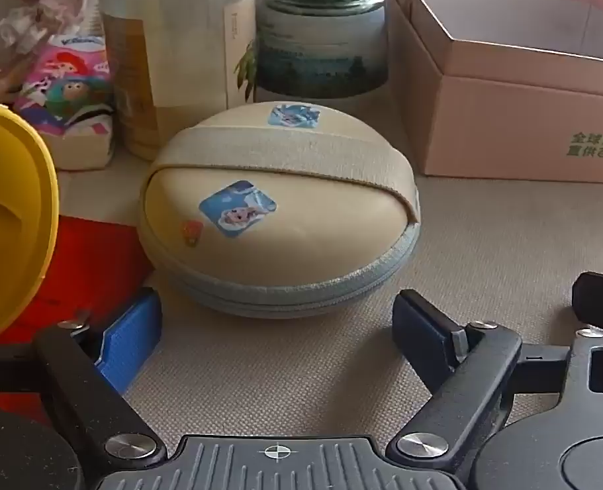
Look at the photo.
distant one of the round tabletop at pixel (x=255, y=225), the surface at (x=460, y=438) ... round tabletop not visible
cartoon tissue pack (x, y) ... (x=71, y=106)
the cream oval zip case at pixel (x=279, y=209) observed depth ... 15cm
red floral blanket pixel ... no red floral blanket in this image
